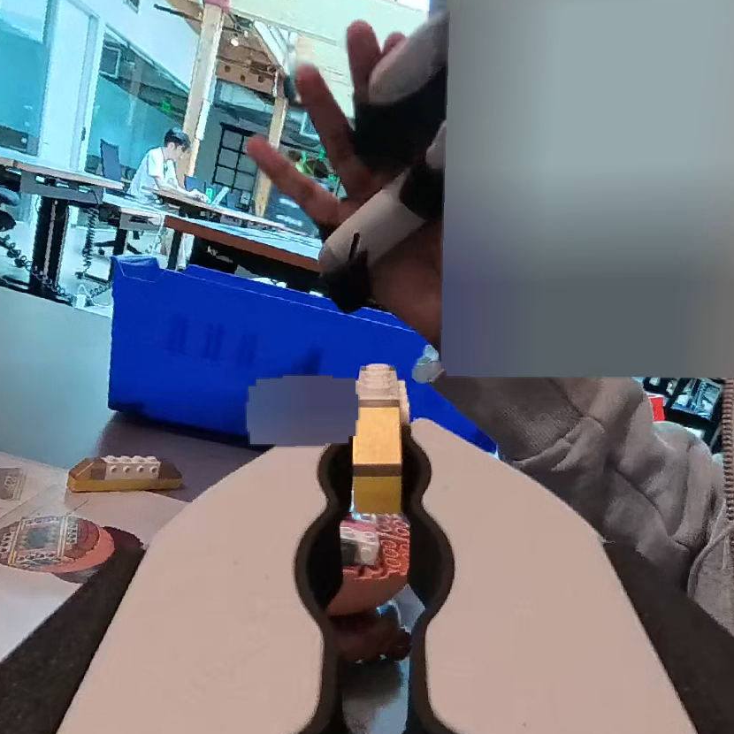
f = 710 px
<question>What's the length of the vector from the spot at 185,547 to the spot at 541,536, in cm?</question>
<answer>4.8 centimetres</answer>
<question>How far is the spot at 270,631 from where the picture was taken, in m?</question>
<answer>0.078 metres</answer>
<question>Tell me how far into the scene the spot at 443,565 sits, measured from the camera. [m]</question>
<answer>0.091 metres</answer>
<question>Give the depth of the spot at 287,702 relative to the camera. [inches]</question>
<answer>2.7 inches</answer>
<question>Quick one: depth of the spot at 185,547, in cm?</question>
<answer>9.3 centimetres</answer>
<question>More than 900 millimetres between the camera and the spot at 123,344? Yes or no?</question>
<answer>No</answer>
